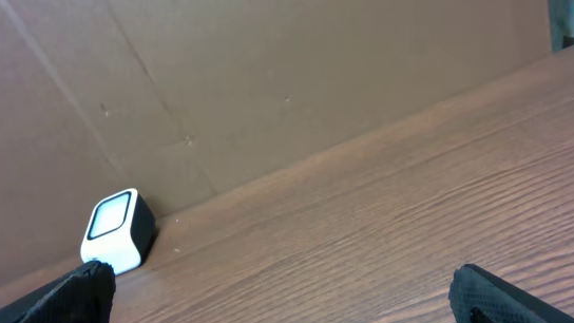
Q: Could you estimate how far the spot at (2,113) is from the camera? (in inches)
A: 22.9 inches
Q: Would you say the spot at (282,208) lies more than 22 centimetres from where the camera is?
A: yep
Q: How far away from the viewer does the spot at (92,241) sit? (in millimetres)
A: 538 millimetres
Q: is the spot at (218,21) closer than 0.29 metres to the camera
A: nope
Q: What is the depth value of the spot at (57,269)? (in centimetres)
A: 66.7 centimetres
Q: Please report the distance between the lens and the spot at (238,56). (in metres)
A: 0.574 metres
